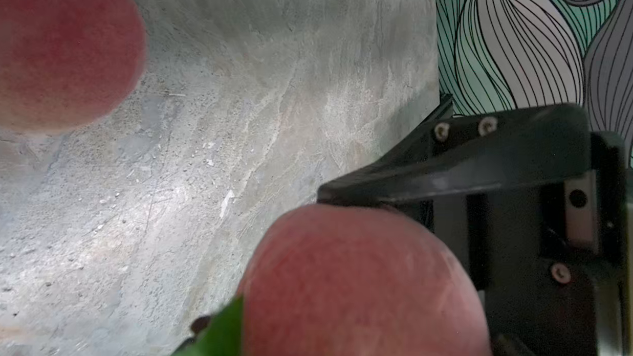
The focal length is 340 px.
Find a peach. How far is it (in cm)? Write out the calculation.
Location: (366, 348)
Opposite edges: (242, 329), (488, 334)
Size in pixels = sqrt((488 - 242)^2 + (334 - 329)^2) = 246 px
Real size ≈ 5.6 cm
Depth = focal length * real size / size in pixels = 340 * 5.6 / 246 = 7.7 cm
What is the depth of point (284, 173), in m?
0.334
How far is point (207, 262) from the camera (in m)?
0.273
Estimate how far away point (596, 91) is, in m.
0.592
